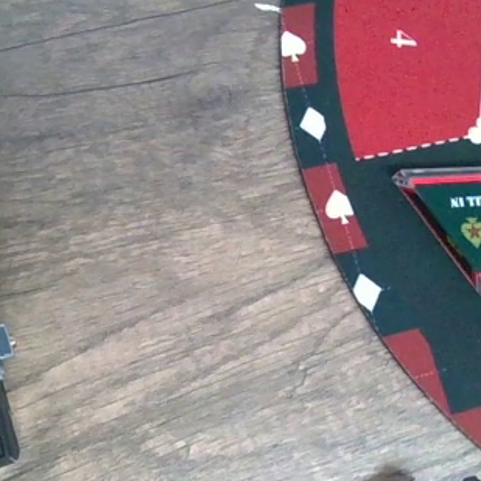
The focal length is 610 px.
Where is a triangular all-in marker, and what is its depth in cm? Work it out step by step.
Location: (469, 207)
Endpoints: (463, 168), (467, 277)
Apparent size = sqrt((467 - 463)^2 + (277 - 168)^2) = 109 px
Physical size ≈ 5.3 cm
Distance from the camera = focal length * physical size / apparent size = 610 * 5.3 / 109 = 29.7 cm
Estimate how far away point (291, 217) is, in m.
0.283
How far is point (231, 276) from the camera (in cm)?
27.5
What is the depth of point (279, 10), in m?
0.301
